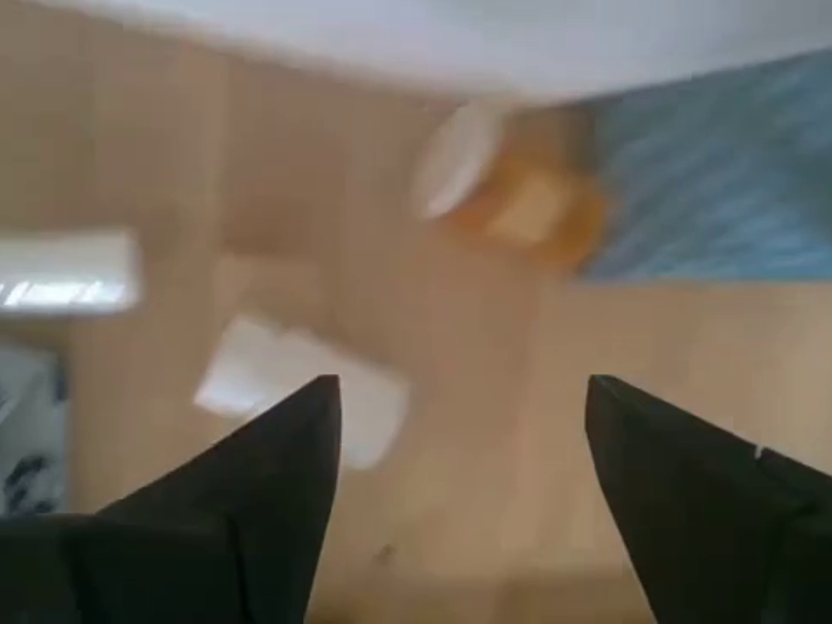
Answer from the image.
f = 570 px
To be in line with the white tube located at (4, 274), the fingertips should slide 14.2 cm to the left.
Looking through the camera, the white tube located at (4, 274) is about 18.5 cm away.
